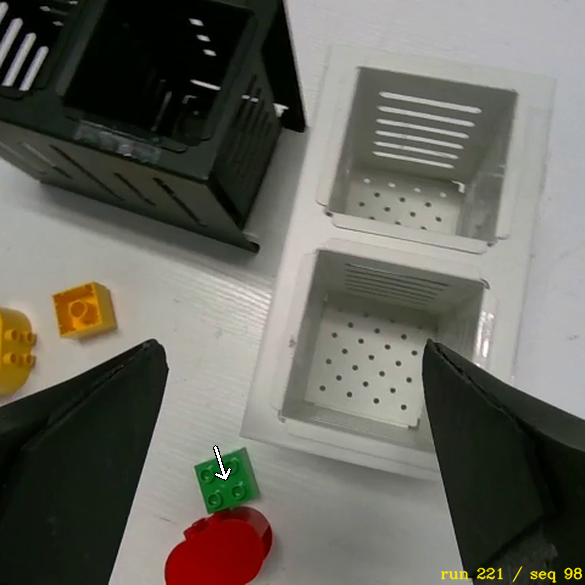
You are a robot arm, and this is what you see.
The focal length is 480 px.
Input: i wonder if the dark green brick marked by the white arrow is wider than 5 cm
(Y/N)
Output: N
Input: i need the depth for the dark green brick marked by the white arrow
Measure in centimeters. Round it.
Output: 31 cm
